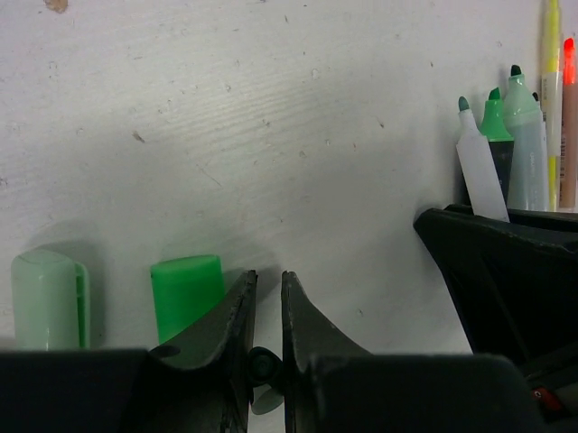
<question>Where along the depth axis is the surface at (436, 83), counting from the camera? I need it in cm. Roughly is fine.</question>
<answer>That's 18cm.</answer>
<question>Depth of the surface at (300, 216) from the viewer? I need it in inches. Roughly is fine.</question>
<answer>Looks like 6in.</answer>
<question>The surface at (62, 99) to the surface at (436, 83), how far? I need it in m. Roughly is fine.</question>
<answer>Roughly 0.16m in a straight line.</answer>
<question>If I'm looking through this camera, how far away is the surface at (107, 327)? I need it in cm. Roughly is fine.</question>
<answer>About 13cm.</answer>
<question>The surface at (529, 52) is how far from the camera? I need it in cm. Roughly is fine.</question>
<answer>It's 20cm away.</answer>
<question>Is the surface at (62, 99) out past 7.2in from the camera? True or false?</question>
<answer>false</answer>
